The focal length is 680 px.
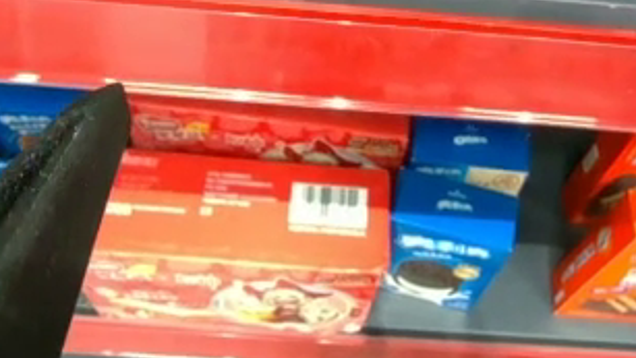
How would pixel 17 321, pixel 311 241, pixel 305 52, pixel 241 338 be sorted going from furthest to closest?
pixel 241 338
pixel 311 241
pixel 305 52
pixel 17 321

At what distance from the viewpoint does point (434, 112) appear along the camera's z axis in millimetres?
266

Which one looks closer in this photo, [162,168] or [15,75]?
[15,75]

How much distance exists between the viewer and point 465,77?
255 millimetres

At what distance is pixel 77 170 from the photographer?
0.105m

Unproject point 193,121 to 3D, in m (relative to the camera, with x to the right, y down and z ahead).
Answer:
(-0.099, -0.046, 0.554)

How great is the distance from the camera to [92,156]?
4.36 inches

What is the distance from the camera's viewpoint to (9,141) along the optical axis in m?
0.650

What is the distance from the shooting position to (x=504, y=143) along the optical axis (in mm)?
554

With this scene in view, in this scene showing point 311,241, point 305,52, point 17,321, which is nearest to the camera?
point 17,321

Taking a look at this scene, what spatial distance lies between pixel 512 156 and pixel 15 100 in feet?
1.386

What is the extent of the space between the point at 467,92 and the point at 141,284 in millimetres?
345

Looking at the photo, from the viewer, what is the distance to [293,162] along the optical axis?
1.845 feet

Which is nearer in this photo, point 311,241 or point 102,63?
point 102,63

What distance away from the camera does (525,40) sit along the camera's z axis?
243 mm

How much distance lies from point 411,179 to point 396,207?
0.029m

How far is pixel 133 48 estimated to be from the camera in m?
0.255

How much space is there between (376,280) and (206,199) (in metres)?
0.135

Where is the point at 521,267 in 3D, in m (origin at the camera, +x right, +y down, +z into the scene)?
(0.190, 0.084, 0.649)

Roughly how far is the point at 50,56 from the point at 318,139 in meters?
0.306

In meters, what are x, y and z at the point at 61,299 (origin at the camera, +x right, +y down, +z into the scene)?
(-0.036, 0.017, 0.100)

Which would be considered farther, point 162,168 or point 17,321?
point 162,168

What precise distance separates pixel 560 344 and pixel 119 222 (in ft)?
1.302
